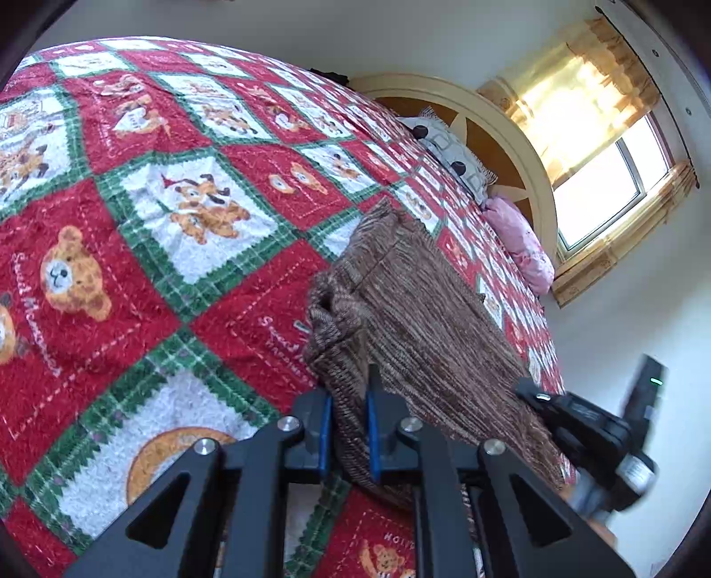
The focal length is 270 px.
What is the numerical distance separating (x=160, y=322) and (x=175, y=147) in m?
0.118

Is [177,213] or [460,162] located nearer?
[177,213]

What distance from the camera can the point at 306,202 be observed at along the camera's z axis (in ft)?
0.621

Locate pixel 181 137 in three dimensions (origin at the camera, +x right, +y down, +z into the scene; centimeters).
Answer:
(-11.0, -10.9, 13.0)

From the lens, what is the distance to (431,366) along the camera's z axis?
0.513 ft

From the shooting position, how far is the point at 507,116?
1.119 metres

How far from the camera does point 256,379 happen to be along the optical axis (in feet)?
0.321

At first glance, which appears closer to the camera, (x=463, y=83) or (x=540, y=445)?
(x=540, y=445)

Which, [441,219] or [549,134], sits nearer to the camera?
[441,219]

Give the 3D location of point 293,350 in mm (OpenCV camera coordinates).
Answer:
(-24, 21, 117)

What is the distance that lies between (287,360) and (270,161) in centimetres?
16.0

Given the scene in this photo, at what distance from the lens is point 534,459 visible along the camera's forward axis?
208 millimetres

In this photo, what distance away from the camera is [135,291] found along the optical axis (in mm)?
78

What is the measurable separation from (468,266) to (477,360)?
0.708 feet

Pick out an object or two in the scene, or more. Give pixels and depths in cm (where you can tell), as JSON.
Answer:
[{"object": "curtained window", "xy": [599, 177]}, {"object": "brown ribbed knit garment", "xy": [426, 311], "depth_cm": 18.5}]

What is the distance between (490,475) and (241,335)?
0.100 metres

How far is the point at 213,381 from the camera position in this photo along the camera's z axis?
0.279 feet

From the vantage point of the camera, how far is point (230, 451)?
0.065 meters
